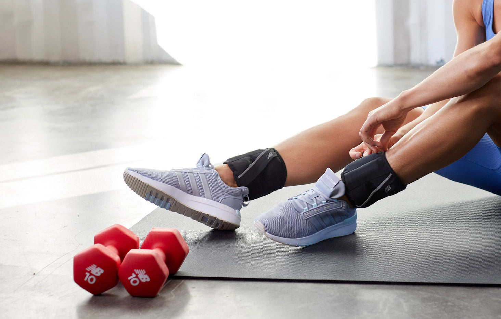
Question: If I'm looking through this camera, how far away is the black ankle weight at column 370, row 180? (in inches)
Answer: 57.9 in.

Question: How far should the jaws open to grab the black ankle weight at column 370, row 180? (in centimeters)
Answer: 10.7 cm.

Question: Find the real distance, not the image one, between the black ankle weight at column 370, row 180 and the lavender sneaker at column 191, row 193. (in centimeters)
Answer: 40.4 cm.

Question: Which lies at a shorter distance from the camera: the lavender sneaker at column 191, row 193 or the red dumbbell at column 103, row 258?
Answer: The red dumbbell.

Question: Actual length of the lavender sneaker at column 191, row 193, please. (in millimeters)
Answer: 283 mm.

